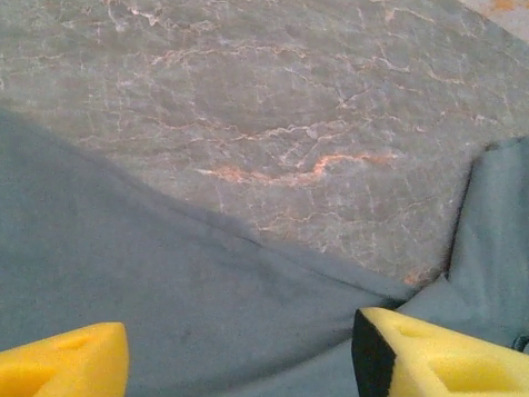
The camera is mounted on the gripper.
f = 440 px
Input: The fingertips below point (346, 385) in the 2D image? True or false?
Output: false
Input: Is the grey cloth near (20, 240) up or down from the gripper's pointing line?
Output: down
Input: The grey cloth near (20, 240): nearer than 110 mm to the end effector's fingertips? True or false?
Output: false
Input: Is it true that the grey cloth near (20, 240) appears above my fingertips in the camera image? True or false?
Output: true
